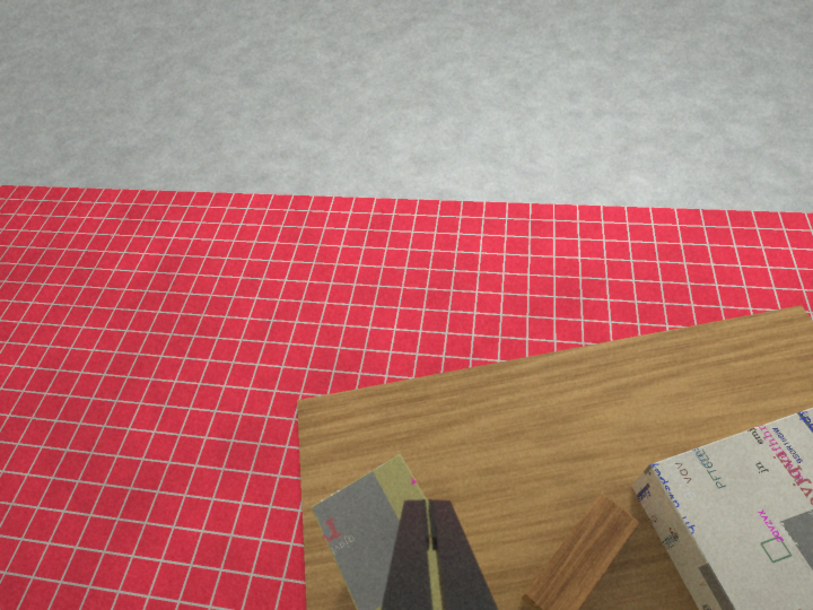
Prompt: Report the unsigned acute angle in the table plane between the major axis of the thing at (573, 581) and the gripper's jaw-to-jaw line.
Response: 46 deg

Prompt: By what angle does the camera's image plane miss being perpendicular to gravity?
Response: 35 deg

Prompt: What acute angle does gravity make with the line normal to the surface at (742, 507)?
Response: 0 deg

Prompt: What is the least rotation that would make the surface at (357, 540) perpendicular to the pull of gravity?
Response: 0 deg

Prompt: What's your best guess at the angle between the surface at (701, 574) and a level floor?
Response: 90 deg

